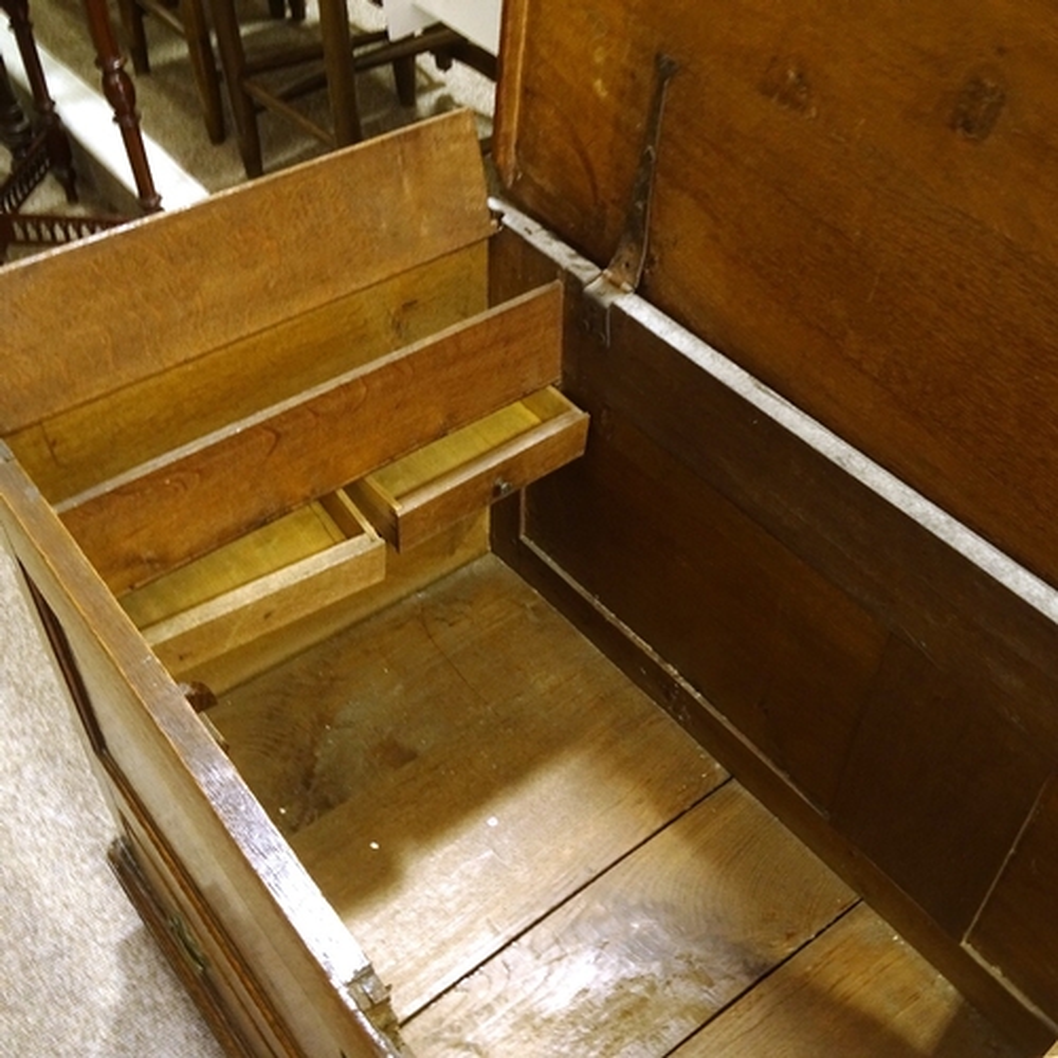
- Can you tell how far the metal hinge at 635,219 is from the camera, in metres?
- 1.455 metres.
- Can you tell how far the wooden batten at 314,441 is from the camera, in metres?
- 1.448 metres.
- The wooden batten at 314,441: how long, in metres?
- 0.421 metres.
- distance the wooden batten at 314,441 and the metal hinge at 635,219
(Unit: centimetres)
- 31.4 centimetres.
